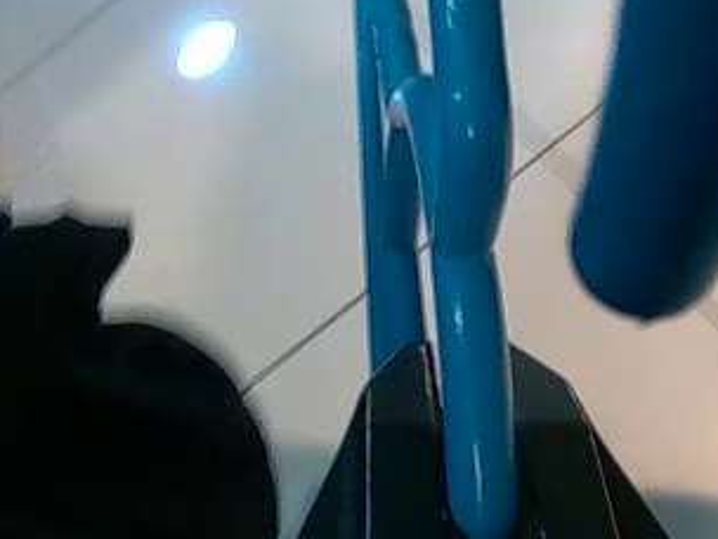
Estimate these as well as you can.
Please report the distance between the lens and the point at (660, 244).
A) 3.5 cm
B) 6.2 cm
B)
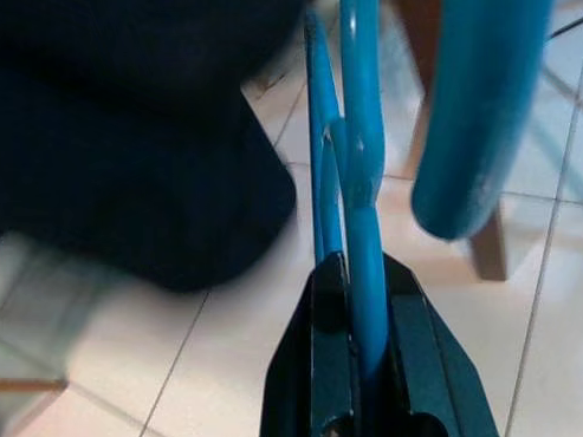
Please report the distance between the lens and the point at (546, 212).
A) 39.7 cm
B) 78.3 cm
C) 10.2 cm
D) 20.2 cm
B)
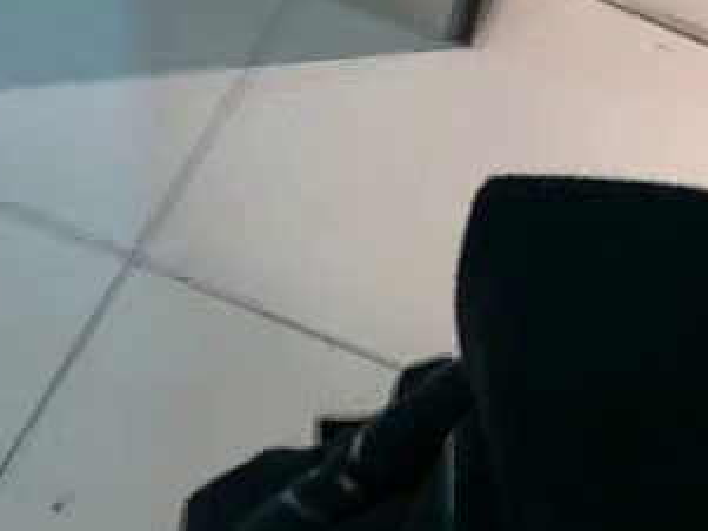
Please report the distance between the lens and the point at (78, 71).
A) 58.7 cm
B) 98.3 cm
B)
